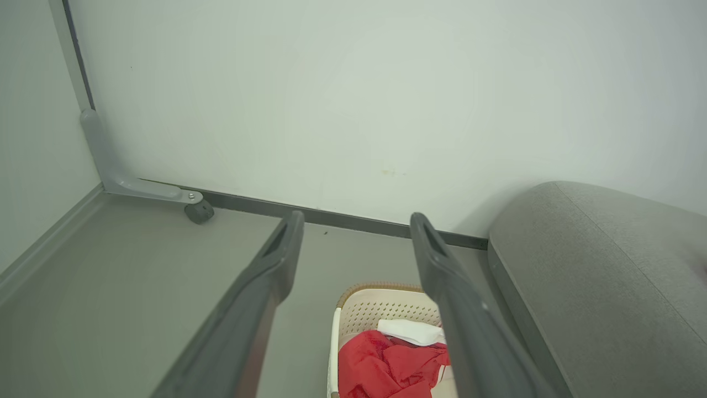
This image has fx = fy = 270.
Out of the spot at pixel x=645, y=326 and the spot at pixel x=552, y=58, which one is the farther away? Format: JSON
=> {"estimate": "spot at pixel x=552, y=58"}
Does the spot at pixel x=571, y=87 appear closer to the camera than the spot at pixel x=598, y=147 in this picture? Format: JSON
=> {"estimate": true}
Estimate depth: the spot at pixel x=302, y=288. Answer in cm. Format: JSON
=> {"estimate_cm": 59.4}
